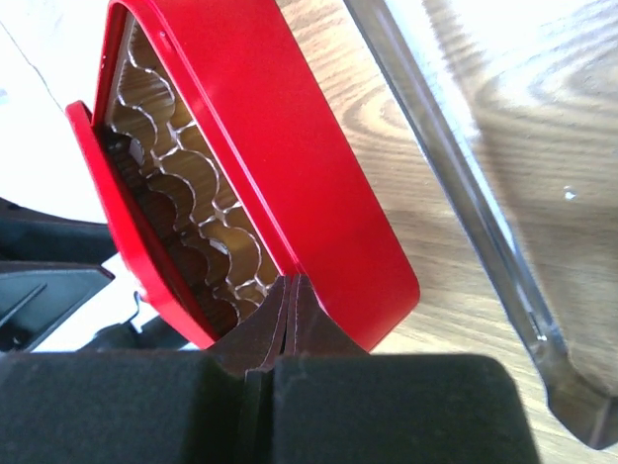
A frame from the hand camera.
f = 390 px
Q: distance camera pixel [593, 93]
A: 10.1cm
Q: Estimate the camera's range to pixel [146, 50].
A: 17.4cm
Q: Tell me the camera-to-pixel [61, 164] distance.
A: 70.8cm
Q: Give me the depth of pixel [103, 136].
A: 24.7cm
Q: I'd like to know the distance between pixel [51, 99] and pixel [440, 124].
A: 62.6cm
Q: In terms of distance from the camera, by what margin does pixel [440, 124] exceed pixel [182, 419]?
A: 10.4cm
